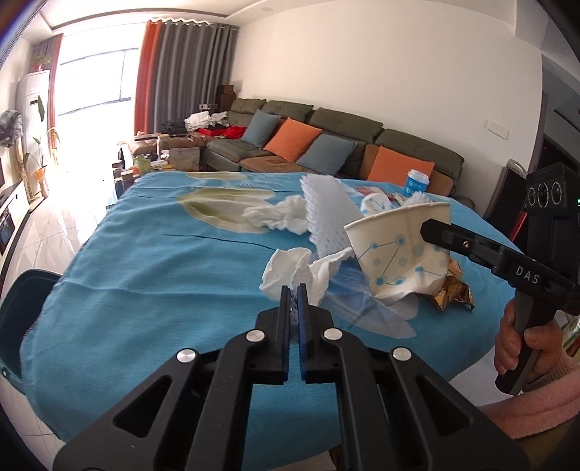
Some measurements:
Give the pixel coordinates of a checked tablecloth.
checked tablecloth not found
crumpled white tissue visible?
yes
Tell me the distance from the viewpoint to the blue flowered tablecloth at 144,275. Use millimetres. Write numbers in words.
one hundred seventy-four millimetres
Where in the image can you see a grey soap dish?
not in the image
